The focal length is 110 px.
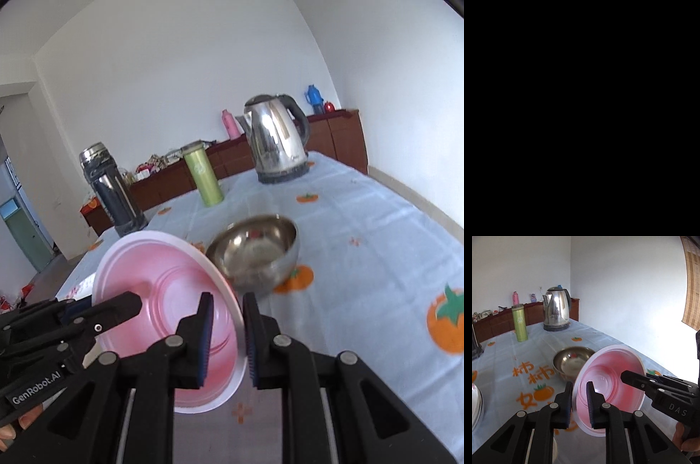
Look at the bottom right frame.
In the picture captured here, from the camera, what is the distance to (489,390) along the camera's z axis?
0.695 ft

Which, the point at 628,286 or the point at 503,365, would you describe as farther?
the point at 628,286

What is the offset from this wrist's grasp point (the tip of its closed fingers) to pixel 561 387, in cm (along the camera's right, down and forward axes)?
(-5.6, 5.5, 14.1)

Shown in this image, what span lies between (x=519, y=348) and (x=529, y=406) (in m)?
0.303

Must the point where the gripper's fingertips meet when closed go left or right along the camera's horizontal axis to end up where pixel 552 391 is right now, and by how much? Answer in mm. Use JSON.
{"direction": "left", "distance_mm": 76}

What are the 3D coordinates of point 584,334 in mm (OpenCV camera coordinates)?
(-7, -81, 559)

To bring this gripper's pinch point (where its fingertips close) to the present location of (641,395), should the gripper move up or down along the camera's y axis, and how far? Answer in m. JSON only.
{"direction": "down", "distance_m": 0.024}

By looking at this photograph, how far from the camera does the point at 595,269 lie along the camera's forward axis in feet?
5.517

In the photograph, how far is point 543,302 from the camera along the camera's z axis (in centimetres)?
51.7

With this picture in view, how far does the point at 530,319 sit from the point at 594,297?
4.495 ft

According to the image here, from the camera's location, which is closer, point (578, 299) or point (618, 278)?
point (618, 278)

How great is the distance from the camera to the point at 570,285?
8.105 feet

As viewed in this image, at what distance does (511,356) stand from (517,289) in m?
2.264

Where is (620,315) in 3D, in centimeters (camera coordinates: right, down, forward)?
(58.6, -57.6, 167.1)

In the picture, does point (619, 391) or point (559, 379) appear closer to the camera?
point (619, 391)

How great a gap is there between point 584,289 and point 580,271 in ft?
1.601

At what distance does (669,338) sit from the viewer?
3.693ft

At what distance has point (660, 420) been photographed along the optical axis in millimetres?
180

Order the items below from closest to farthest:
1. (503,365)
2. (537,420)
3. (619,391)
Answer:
(537,420) < (619,391) < (503,365)

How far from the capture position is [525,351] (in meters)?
0.398

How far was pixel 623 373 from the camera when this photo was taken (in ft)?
0.461

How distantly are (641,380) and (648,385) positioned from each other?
1.5 cm

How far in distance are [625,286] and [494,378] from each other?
1.822 meters

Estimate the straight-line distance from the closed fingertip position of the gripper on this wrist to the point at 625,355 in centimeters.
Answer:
7.2

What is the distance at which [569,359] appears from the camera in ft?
1.011

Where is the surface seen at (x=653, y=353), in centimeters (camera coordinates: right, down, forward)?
(101.2, 4.2, 138.5)

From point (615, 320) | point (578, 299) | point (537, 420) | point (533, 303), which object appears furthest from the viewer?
point (578, 299)
